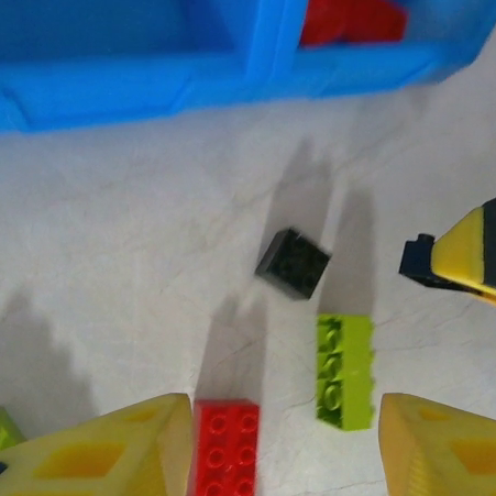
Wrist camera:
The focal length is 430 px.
(1) If this photo were flipped top-to-bottom, would the long red brick seen at (224, 456) appear to the right or left of the lime green six-stud brick seen at (344, 371)?
Solution: left
(2) Which way would a fan aimed from the lime green six-stud brick seen at (344, 371) at the long red brick seen at (224, 456) push the air, right or left as seen by the camera?
Solution: left
(3) If objects in the photo were listed from top to bottom, which of the long red brick seen at (224, 456) or the lime green six-stud brick seen at (344, 371) would come later?
Solution: the long red brick
